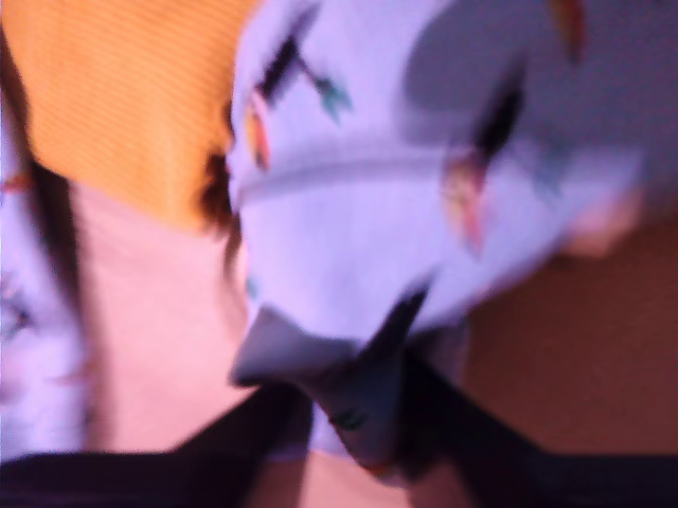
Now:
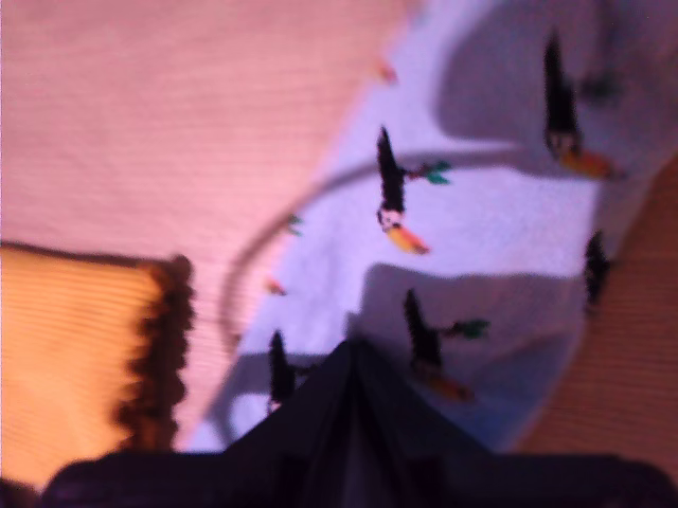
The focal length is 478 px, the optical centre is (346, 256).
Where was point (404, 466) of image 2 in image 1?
on the gripper
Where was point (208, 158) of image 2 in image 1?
out of view
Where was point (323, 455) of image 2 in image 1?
on the gripper
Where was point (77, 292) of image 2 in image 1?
out of view
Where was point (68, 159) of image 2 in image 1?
out of view
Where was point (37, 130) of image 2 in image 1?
out of view
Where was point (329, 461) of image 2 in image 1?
on the gripper
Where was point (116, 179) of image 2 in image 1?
out of view
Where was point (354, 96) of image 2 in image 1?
out of view
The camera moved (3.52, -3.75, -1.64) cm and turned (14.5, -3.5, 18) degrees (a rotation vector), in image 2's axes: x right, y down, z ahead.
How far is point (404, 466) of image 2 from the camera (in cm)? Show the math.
Same point in image 1: it moves with the camera, so can't triangulate
Depth ≈ 7.4 cm
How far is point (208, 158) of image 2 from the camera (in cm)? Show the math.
Same point in image 1: out of view, so can't triangulate
Depth ≈ 14.1 cm
